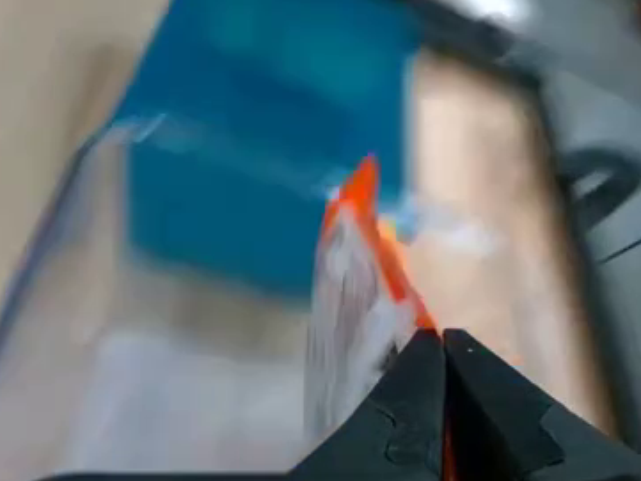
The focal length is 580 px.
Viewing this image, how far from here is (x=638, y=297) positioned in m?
1.830

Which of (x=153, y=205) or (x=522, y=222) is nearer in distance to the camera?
(x=153, y=205)

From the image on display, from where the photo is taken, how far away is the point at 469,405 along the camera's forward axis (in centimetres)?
7.8

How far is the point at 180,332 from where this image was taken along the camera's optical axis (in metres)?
0.255

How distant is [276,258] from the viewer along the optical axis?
25.2 cm

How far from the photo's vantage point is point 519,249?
380 millimetres

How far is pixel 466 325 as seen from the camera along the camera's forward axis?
32.3 cm

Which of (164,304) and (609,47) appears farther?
(609,47)

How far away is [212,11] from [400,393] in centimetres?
31.1

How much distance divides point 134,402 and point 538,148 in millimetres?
367

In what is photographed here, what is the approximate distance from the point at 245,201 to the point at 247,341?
78mm

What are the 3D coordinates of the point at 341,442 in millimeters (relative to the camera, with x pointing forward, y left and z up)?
(64, -2, -22)

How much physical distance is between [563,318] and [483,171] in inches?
4.80

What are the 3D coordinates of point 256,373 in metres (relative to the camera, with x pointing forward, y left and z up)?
(0.257, 0.027, -0.059)

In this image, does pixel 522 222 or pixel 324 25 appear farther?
pixel 522 222

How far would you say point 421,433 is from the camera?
64 mm

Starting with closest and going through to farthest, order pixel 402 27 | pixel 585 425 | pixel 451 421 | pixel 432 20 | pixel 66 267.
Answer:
1. pixel 585 425
2. pixel 451 421
3. pixel 66 267
4. pixel 402 27
5. pixel 432 20

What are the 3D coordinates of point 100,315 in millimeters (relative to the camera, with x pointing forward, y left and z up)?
(246, 88, -31)

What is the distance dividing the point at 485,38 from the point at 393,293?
441 millimetres

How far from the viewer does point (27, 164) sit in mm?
273

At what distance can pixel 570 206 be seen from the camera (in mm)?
412

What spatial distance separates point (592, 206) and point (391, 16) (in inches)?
8.37

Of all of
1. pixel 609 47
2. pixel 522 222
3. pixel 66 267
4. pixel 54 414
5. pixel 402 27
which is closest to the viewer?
pixel 54 414
